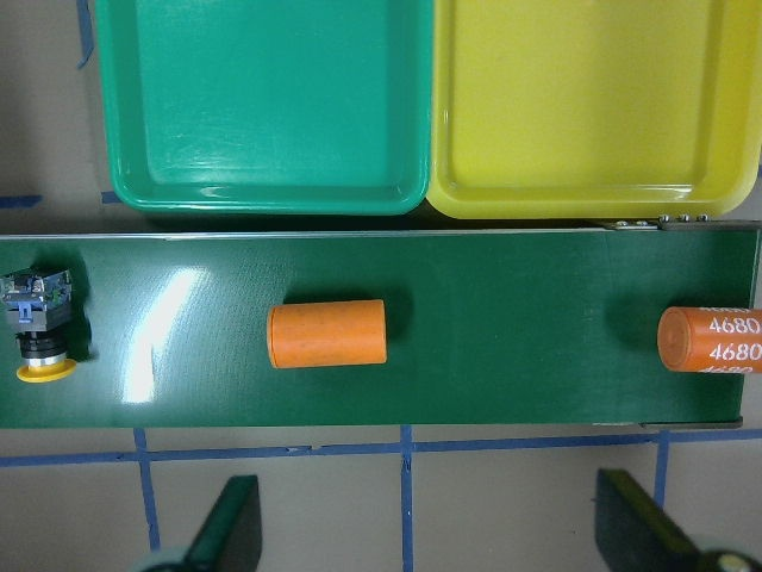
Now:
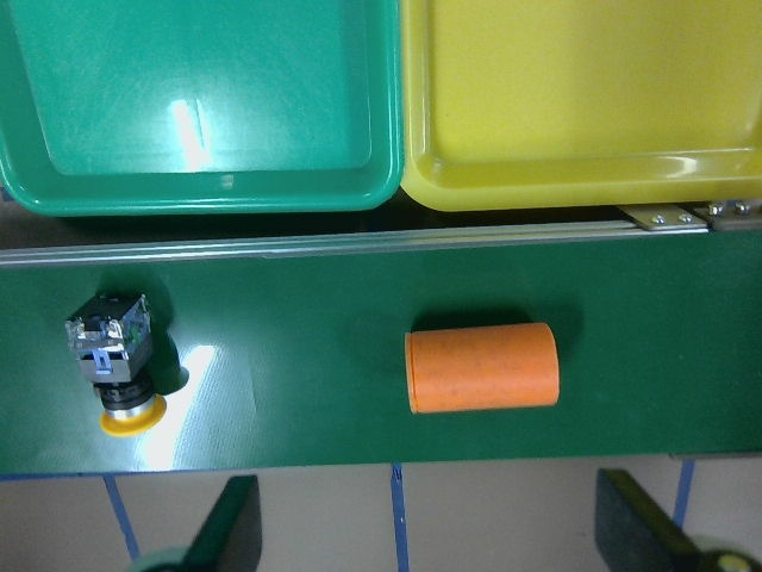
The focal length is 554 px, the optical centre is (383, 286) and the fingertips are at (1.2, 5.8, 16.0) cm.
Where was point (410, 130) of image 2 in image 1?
[435, 157]
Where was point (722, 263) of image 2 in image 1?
[664, 254]
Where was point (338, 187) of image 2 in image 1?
[370, 197]
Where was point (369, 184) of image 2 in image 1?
[399, 195]
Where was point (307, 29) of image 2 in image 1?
[362, 81]
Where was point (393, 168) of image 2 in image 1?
[420, 184]
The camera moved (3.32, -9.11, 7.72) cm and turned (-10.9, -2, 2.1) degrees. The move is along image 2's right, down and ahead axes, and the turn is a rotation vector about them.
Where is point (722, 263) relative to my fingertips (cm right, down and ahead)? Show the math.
Same point in image 1: (664, 254)
Lens distortion: small
With the camera's turn undone = (664, 254) rotated by (10.9, 2, -2.1) degrees = (695, 133)
Disparity in y = 133 - 263 = -130 px
Pixels from centre = 133 - 286 = -153 px
Depth = (focal length * move down - pixels from centre * move ahead) / disparity = (554 * (-9.11) - (-153) * 7.72) / (-130) = (-5046.94 - (-1181.16)) / (-130) = -3865.78 / (-130) = 29.7 cm
Right of the camera = (x - centre x) * depth / focal length = (722 - 383) * 29.7 / 554 = 18.2 cm
Down from the camera = (y - centre y) * depth / focal length = (263 - 286) * 29.7 / 554 = -1.2 cm
Offset = (right, down, depth) - fingertips = (18.2, -1.2, 29.7) - (1.2, 5.8, 16.0) = (17.0, -7.0, 13.7) cm
Between the fingers? no
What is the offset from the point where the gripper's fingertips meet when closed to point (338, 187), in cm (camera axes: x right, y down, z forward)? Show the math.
Same point in image 1: (370, 197)
Lens distortion: small
With the camera's turn undone = (370, 197) rotated by (10.9, 2, -2.1) degrees = (384, 84)
Disparity in y = 84 - 187 = -103 px
Pixels from centre = 84 - 286 = -202 px
Depth = (focal length * move down - pixels from centre * move ahead) / disparity = (554 * (-9.11) - (-202) * 7.72) / (-103) = (-5046.94 - (-1559.44)) / (-103) = -3487.5 / (-103) = 33.9 cm
Right of the camera = (x - centre x) * depth / focal length = (338 - 383) * 33.9 / 554 = -2.8 cm
Down from the camera = (y - centre y) * depth / focal length = (187 - 286) * 33.9 / 554 = -6.1 cm
Offset = (right, down, depth) - fingertips = (-2.8, -6.1, 33.9) - (1.2, 5.8, 16.0) = (-4.0, -11.9, 17.9) cm
Between the fingers? no
